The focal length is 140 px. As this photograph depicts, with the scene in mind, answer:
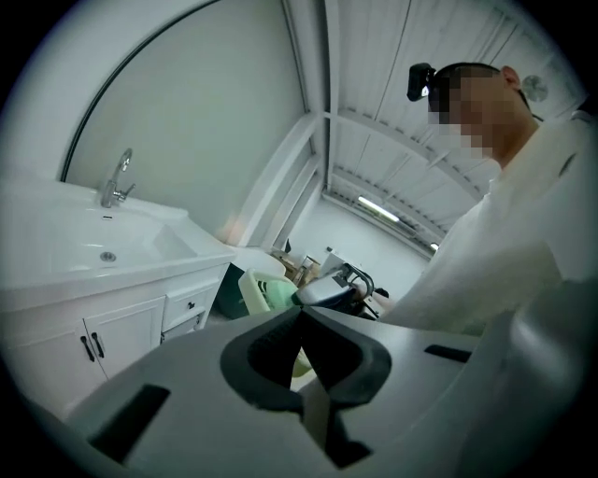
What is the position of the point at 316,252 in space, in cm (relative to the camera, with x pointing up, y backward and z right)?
(-46.9, -416.2, 50.1)

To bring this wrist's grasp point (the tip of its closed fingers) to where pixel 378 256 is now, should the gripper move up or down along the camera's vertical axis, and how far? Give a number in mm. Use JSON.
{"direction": "down", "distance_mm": 549}

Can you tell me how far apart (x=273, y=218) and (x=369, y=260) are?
10.522ft

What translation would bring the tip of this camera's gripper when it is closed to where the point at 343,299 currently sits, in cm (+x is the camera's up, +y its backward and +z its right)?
(-3.0, -6.5, 5.1)

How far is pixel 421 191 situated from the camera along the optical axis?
2113 mm

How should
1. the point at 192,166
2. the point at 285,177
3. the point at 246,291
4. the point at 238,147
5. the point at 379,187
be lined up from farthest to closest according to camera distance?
the point at 379,187 → the point at 285,177 → the point at 238,147 → the point at 192,166 → the point at 246,291

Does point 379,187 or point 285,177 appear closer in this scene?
point 285,177

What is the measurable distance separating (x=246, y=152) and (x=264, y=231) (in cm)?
148.2

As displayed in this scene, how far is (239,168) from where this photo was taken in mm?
1193

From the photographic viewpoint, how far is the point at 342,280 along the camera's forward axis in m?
0.18

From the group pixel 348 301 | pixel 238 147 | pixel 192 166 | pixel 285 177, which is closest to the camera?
pixel 348 301

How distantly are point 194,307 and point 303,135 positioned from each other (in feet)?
6.53

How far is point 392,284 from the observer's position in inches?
155.02

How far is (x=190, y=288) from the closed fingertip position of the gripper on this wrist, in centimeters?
60.5

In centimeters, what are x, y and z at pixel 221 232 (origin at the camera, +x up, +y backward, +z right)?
(4.3, -141.5, -83.9)

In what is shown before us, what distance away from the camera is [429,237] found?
3.22m

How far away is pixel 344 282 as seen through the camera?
0.17 meters

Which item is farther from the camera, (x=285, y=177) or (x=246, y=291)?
(x=285, y=177)

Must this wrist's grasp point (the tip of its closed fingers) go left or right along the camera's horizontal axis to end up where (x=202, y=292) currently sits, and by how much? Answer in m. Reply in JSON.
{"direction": "left", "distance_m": 0.467}

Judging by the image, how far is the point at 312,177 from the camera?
3.19m

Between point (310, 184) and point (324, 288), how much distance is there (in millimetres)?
3306

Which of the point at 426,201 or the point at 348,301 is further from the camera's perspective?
the point at 426,201

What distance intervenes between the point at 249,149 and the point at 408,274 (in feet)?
17.44

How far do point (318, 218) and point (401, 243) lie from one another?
2804 millimetres

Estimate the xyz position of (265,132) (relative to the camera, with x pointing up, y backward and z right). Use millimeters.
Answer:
(1055, -1205, -337)

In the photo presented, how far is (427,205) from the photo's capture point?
2332 millimetres

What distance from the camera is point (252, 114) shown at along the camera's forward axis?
940 mm
